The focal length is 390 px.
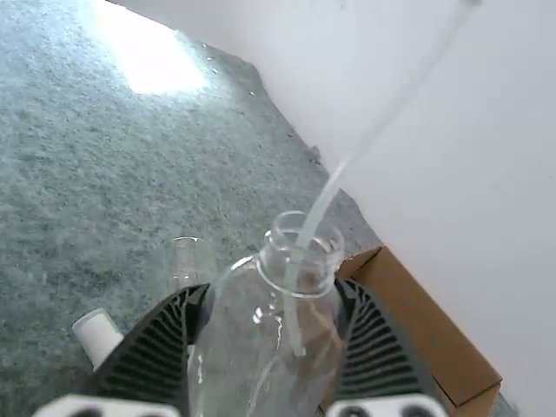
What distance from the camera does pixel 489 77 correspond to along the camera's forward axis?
0.458 m

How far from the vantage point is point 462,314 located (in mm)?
509

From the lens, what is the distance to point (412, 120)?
530mm

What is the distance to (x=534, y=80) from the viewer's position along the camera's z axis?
0.427 m

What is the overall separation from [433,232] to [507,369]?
18.4cm

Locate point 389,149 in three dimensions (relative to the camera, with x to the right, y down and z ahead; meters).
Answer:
(0.147, -0.085, 0.558)

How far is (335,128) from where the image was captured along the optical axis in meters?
0.614

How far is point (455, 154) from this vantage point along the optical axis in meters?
0.497

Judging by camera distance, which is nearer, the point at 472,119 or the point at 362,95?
the point at 472,119

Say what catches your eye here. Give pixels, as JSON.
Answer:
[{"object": "clear plastic bottle", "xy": [261, 364]}]

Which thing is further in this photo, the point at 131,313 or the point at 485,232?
the point at 485,232

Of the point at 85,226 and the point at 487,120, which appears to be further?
the point at 487,120

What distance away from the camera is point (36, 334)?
0.192 meters

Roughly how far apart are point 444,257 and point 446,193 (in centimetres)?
8.5

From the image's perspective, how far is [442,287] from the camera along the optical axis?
1.713 ft

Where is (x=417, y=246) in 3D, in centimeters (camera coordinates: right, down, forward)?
(18.1, 5.1, 54.2)

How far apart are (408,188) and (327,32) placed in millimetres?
274

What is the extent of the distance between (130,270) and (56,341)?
0.061 m
